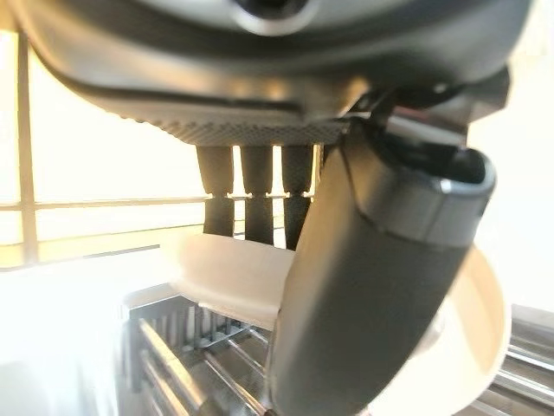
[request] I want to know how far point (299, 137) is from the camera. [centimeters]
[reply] Maybe 7.9 centimeters.
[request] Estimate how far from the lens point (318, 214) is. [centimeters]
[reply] Depth: 6.7 centimeters.
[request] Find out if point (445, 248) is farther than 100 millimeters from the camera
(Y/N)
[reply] N.
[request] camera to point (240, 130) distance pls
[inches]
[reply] Looks like 2.9 inches.
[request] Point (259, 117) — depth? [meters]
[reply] 0.060 meters.
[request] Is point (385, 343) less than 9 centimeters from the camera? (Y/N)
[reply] Y.
